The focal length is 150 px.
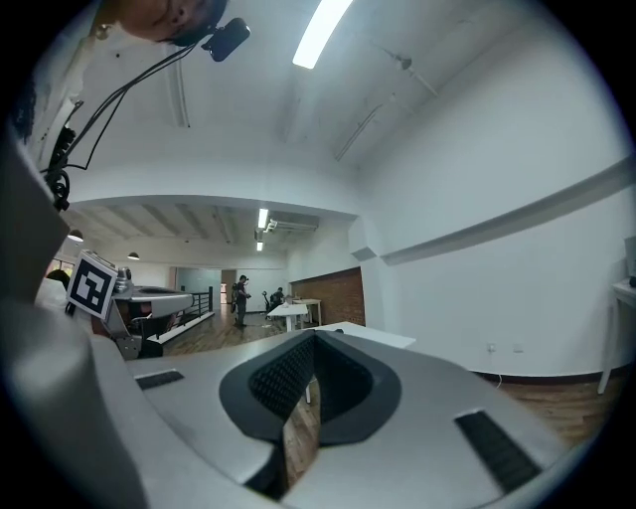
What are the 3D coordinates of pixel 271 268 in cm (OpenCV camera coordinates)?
(-203.9, 72.3, 632.6)

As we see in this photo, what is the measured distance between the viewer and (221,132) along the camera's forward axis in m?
1.486

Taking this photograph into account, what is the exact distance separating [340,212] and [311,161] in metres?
0.864

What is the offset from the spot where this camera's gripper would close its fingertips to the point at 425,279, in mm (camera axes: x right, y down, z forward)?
(1240, 264, 1391)

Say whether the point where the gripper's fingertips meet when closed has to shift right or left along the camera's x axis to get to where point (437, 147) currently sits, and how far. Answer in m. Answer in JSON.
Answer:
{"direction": "right", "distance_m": 1.270}

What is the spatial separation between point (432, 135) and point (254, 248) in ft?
21.479

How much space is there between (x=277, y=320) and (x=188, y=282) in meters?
4.379

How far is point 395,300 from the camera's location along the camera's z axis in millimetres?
1866

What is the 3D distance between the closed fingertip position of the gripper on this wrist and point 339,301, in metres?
3.174

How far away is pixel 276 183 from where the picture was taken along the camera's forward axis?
66.88 inches

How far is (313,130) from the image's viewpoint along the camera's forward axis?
1829mm

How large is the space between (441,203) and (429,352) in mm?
1650

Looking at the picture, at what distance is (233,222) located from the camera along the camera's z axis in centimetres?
445.1

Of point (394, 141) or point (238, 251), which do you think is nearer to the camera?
point (394, 141)

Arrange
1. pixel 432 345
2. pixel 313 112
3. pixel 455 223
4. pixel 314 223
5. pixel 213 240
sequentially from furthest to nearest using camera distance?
pixel 213 240 → pixel 314 223 → pixel 313 112 → pixel 432 345 → pixel 455 223

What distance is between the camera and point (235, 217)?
4127 mm

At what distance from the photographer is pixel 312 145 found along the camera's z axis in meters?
2.054

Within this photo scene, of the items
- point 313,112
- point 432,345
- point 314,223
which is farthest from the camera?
point 314,223

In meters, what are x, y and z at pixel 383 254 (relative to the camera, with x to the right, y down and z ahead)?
(0.869, 0.023, 1.928)

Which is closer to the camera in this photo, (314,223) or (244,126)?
(244,126)

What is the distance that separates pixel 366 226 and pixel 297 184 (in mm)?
1092

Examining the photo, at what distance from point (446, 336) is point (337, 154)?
2.853 m

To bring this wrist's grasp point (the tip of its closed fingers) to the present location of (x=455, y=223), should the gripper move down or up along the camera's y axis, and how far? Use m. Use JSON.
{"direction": "up", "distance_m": 0.323}

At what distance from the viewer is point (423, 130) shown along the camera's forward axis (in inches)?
48.77

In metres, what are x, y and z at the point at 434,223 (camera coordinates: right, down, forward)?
(1.175, -0.295, 1.283)

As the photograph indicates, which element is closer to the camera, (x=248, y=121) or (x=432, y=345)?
(x=432, y=345)

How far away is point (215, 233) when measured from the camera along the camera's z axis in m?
5.074
